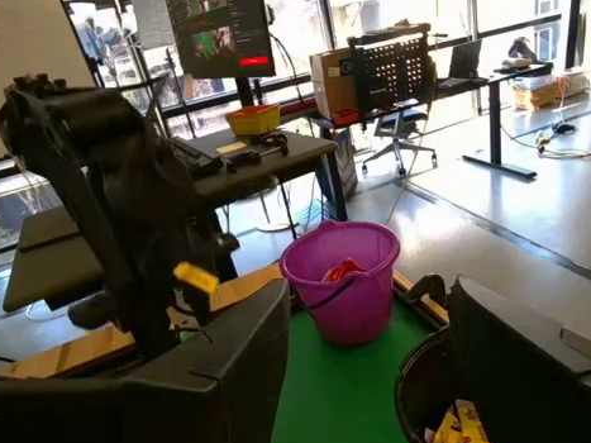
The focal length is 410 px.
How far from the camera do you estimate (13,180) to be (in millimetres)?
3025

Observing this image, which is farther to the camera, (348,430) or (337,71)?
(337,71)

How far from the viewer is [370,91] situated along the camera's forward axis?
2.27m

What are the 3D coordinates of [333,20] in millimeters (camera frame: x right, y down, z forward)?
(335, -1738, 3534)

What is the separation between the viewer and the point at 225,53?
1.08 meters

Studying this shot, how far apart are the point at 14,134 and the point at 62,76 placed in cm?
257.7

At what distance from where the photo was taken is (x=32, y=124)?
1.755 ft

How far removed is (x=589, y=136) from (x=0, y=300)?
463.6 cm

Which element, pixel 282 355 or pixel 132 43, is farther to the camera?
pixel 132 43

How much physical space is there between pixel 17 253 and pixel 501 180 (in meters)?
2.93

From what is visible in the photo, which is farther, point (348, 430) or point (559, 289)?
point (559, 289)

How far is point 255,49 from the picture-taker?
96.7 centimetres

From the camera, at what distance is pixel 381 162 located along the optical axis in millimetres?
3747

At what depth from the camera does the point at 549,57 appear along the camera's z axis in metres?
4.44

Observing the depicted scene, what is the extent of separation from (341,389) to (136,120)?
0.39 meters

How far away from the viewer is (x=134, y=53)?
3.12 m

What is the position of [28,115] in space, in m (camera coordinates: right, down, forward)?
(-0.320, -0.127, 0.525)

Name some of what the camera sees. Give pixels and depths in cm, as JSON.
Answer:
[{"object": "purple bucket", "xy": [341, 281], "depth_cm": 49.2}]
